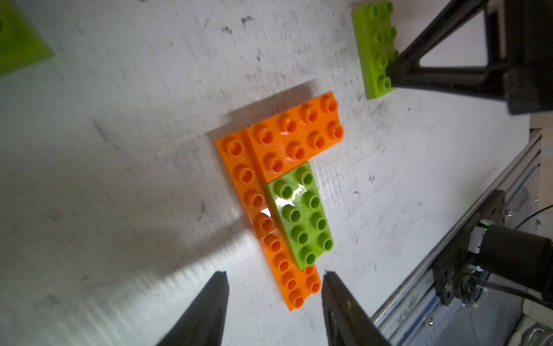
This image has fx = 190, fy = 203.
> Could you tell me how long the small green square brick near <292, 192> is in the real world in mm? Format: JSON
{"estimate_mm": 60}
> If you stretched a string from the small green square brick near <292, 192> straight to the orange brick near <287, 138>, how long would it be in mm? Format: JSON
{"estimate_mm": 30}
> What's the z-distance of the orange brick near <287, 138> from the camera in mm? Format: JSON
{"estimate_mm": 113}
